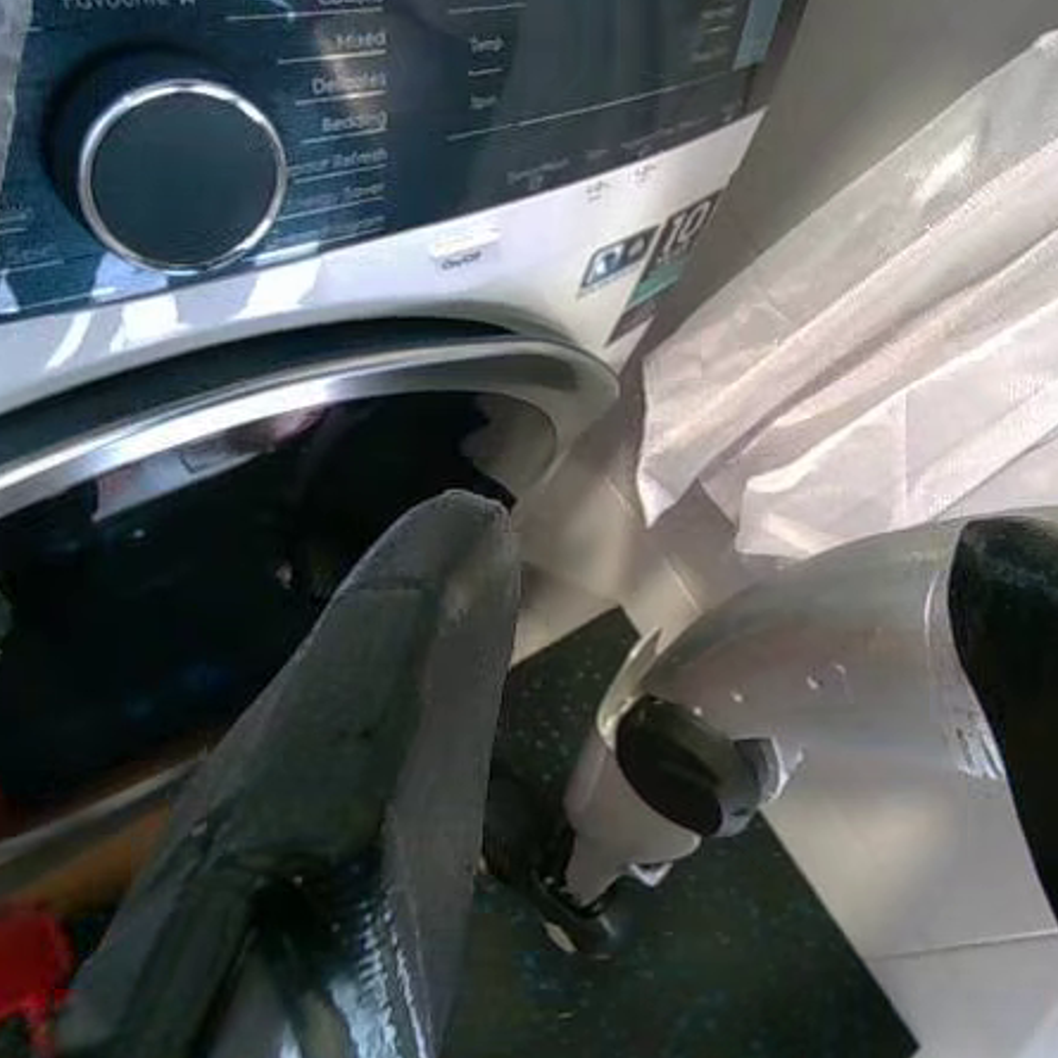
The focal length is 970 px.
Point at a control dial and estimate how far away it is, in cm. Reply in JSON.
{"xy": [169, 162], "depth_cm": 23.4}
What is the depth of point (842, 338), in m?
0.530
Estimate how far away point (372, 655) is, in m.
0.068
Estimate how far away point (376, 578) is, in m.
0.078
